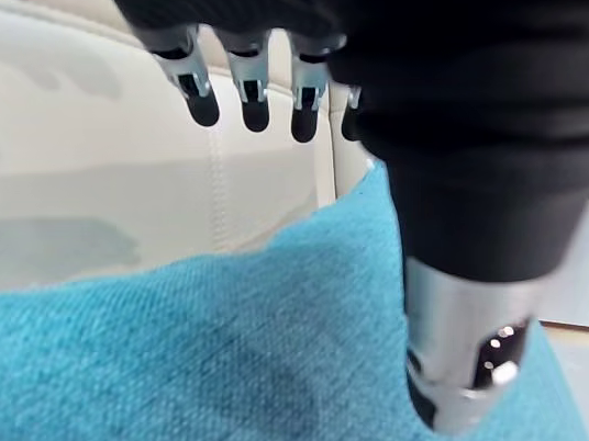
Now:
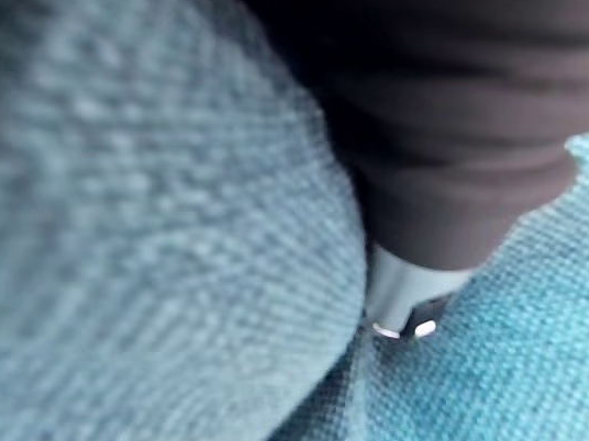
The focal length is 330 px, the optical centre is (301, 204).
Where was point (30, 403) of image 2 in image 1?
out of view
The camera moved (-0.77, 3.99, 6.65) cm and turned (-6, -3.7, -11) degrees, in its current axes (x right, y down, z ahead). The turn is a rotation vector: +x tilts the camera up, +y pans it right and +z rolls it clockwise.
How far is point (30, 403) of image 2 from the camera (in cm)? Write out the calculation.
In image 1: out of view, so can't triangulate
Depth ≈ 3.0 cm
